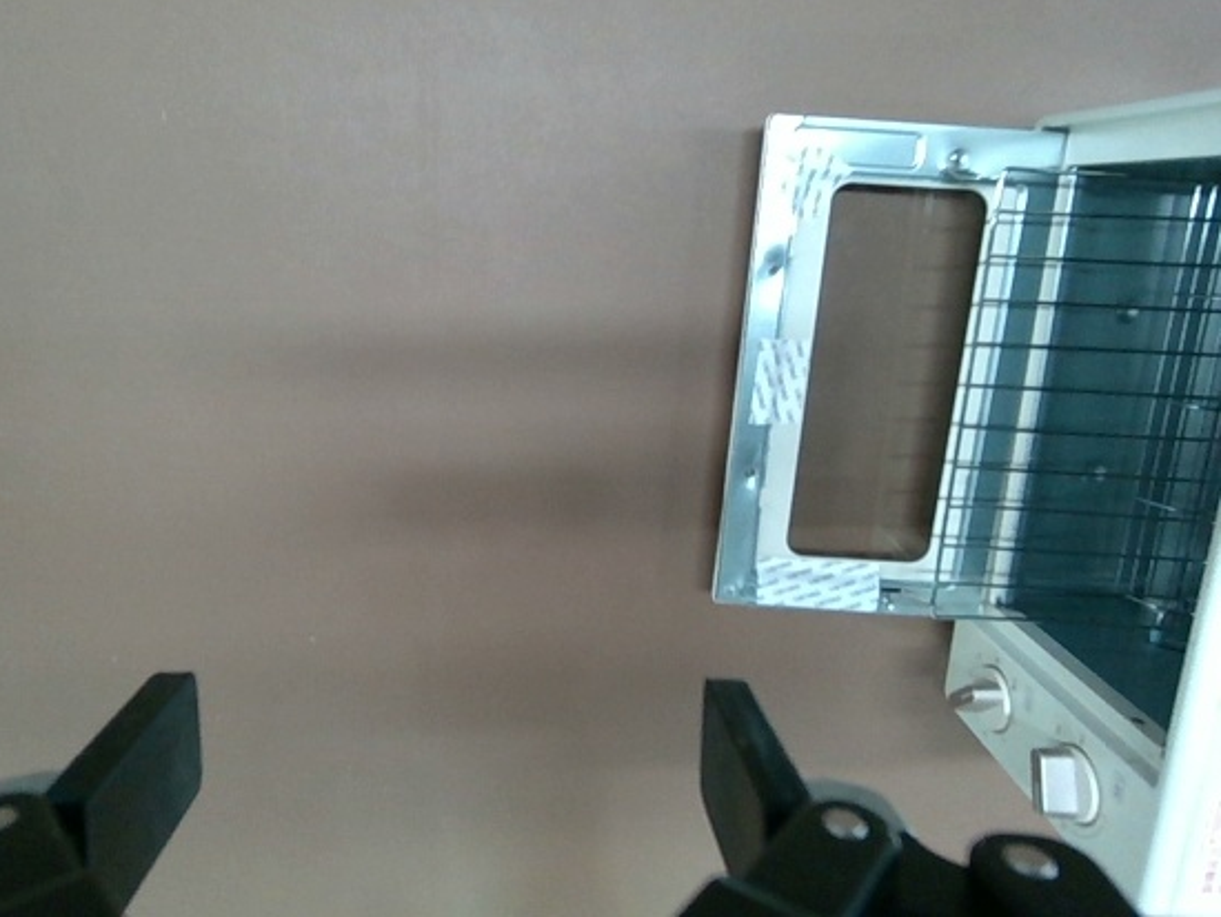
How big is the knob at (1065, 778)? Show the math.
Physical size ≈ 3.4 cm
Edge pixels: (1065, 744), (1065, 820)
Size in pixels = 820 - 744 = 76 px
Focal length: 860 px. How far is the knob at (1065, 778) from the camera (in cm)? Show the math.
Depth = focal length · physical size / size in pixels = 860 · 3.4 / 76 = 38.5 cm
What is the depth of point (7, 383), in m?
0.528
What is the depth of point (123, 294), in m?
0.518
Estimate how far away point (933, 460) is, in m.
0.546
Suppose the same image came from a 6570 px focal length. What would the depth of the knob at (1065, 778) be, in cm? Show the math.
Depth = focal length · physical size / size in pixels = 6570 · 3.4 / 76 = 293.9 cm
